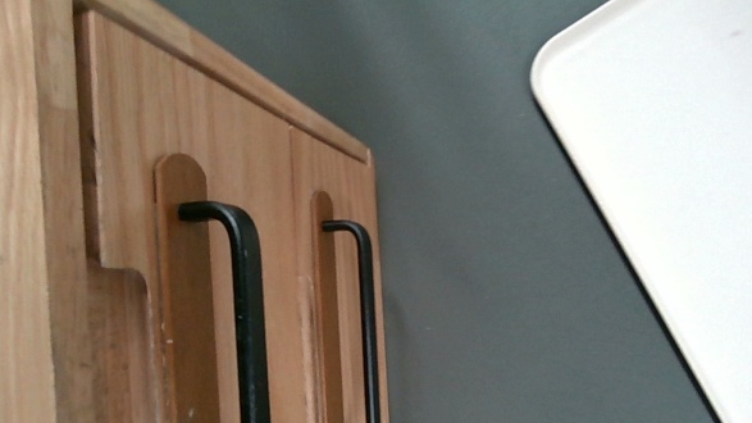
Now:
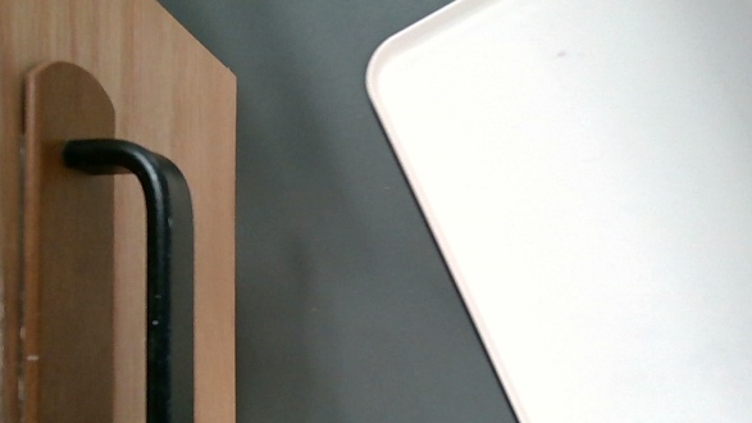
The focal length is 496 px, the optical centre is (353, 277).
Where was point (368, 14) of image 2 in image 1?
[526, 17]
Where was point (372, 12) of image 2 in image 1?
[530, 14]
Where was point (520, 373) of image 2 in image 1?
[704, 350]
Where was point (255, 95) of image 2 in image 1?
[418, 103]
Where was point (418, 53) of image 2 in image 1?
[580, 48]
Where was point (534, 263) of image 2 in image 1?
[714, 242]
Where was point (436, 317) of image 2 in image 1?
[612, 299]
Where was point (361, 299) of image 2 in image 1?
[535, 286]
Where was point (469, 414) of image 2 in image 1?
[651, 391]
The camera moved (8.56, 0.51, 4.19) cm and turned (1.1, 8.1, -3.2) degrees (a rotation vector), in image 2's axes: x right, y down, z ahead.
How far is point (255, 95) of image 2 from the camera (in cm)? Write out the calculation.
Same point in image 1: (418, 103)
Lens distortion: small
With the camera's turn undone = (418, 103) rotated by (-1.1, -8.1, 3.2) degrees = (357, 117)
Shift in x = 357 - 255 = 102 px
Pixels from centre = 357 - 353 = 4 px
Depth = (focal length * move right - pixels from centre * move ahead) / shift = (496 * 8.56 - 4 * 4.19) / 102 = (4245.76 - 16.76) / 102 = 4229 / 102 = 41.5 cm
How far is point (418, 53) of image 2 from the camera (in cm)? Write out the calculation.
Same point in image 1: (580, 48)
Lens distortion: small
With the camera's turn undone = (580, 48) rotated by (-1.1, -8.1, 3.2) degrees = (510, 82)
Shift in x = 510 - 418 = 92 px
Pixels from centre = 510 - 353 = 157 px
Depth = (focal length * move right - pixels from centre * move ahead) / shift = (496 * 8.56 - 157 * 4.19) / 92 = (4245.76 - 657.83) / 92 = 3587.93 / 92 = 39.0 cm
